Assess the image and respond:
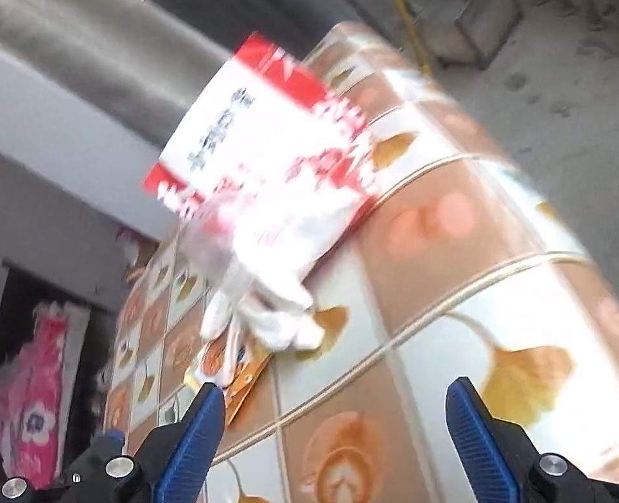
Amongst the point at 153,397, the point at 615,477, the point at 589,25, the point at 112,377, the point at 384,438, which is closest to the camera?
the point at 615,477

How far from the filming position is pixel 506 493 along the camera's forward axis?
0.197 ft

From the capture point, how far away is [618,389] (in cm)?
11.2

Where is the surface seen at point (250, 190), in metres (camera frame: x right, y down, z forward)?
(-0.051, -0.052, 0.335)

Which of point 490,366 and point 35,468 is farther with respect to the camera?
point 35,468

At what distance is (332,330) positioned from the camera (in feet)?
0.773

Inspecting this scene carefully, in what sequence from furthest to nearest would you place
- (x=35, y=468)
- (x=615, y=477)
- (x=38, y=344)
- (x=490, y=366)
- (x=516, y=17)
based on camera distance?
1. (x=38, y=344)
2. (x=35, y=468)
3. (x=516, y=17)
4. (x=490, y=366)
5. (x=615, y=477)

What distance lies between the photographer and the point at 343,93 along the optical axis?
39.7cm

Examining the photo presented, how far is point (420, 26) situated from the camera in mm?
1056

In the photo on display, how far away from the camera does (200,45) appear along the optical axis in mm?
804

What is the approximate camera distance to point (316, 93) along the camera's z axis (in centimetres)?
31.1

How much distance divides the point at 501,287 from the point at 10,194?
7.346 feet

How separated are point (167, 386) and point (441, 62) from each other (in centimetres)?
120.4

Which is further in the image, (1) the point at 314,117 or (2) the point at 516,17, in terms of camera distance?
(2) the point at 516,17

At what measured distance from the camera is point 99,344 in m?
2.227

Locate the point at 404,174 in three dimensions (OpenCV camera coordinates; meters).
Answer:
(0.062, -0.052, 0.254)

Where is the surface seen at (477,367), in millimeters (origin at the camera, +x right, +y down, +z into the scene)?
(70, 48, 149)

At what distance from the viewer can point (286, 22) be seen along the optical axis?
0.833m

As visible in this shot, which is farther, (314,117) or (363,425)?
(314,117)

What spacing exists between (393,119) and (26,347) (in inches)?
109.65

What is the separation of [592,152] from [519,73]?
0.377 m

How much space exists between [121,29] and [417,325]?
37.62 inches

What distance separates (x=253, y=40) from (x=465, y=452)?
319 millimetres
